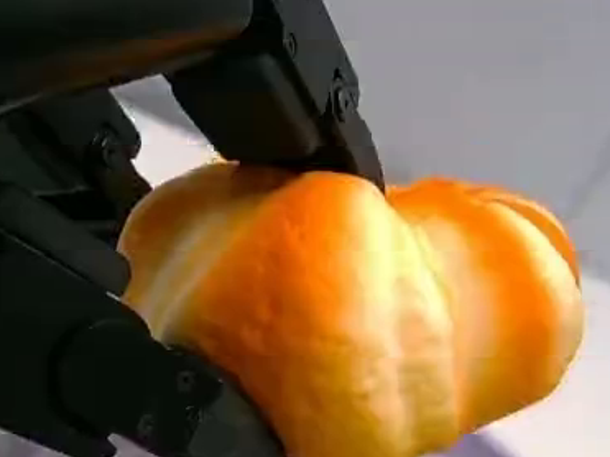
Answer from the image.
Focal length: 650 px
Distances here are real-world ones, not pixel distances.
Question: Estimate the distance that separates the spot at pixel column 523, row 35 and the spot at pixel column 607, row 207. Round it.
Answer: 14cm.

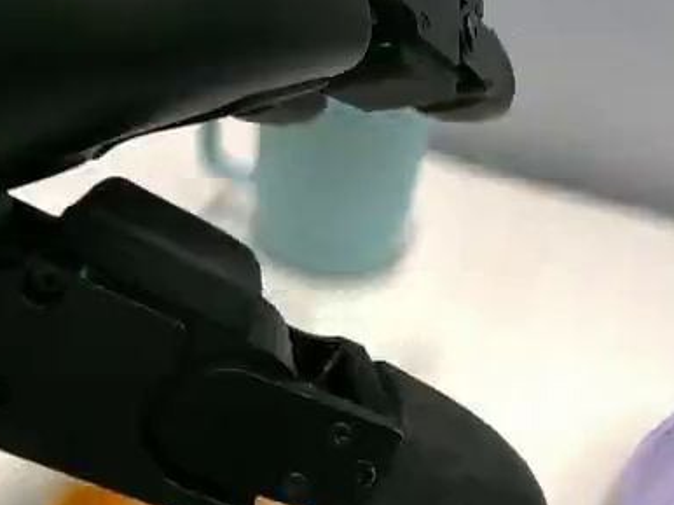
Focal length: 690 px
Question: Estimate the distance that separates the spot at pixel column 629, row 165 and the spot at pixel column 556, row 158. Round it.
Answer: 5cm.

